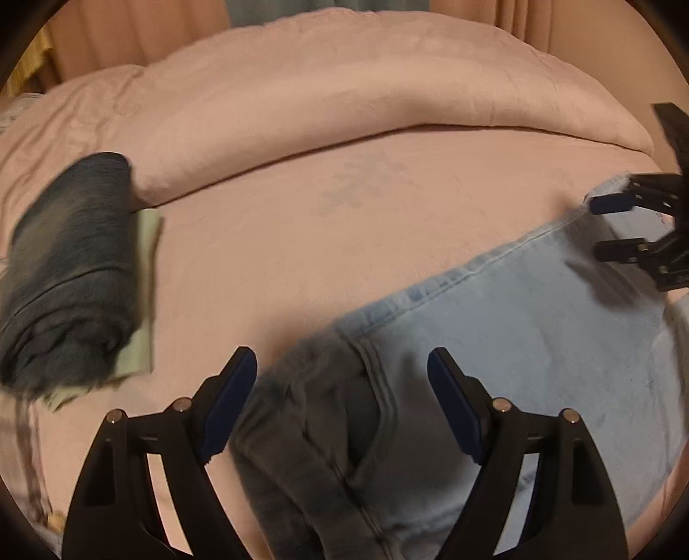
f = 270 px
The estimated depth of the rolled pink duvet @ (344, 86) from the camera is 0.188 meters.
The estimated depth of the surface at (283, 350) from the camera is 0.148 meters.
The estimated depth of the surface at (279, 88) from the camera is 0.186 meters.
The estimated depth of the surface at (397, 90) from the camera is 0.192 meters.
